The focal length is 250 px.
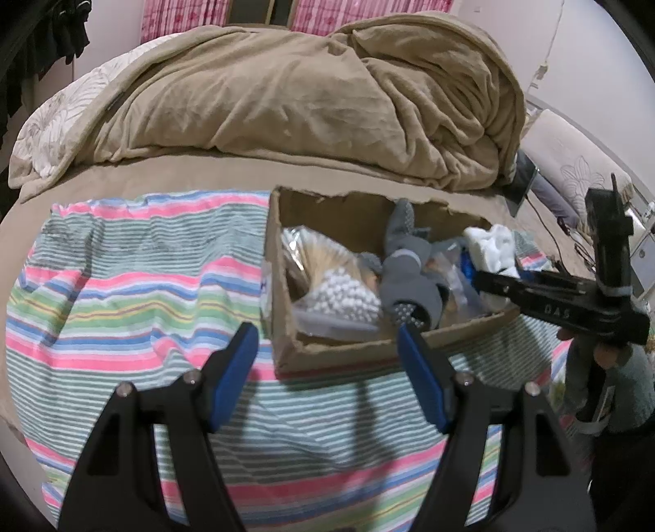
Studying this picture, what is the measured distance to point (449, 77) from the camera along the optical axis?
0.347 meters

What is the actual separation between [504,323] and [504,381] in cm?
6.3

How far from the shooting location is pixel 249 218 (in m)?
0.232

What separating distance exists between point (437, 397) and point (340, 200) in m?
0.165

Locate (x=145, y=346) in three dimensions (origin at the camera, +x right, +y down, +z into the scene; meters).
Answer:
(-0.138, 0.063, 0.148)

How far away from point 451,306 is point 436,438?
11.1 centimetres

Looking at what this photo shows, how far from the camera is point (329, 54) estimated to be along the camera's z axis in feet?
1.434

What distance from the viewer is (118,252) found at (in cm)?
19.3

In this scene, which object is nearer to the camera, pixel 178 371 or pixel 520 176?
pixel 178 371

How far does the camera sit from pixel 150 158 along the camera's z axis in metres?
0.322

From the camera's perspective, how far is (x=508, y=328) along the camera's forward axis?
0.746 feet

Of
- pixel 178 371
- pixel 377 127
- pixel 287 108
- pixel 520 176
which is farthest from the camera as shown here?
pixel 520 176

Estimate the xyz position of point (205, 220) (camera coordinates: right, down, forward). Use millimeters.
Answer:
(-118, -43, 226)

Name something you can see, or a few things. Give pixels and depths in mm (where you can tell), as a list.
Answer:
- striped cloth (122, 294): 164 mm
- heaped tan blanket (307, 90): 329 mm
- pillow (573, 171)
- open cardboard box (351, 356)

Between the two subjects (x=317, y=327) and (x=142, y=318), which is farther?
(x=142, y=318)

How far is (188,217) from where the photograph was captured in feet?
0.730

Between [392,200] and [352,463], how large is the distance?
21.3 centimetres

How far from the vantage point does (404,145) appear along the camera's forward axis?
400 mm
